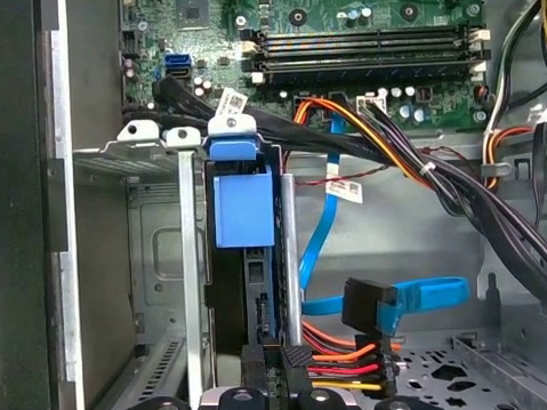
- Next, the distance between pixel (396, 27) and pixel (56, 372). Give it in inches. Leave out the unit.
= 10.9
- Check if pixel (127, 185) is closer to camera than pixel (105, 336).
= no
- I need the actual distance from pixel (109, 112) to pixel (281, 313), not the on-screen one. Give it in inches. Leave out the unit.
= 6.0
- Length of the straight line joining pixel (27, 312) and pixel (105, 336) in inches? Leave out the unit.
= 3.8
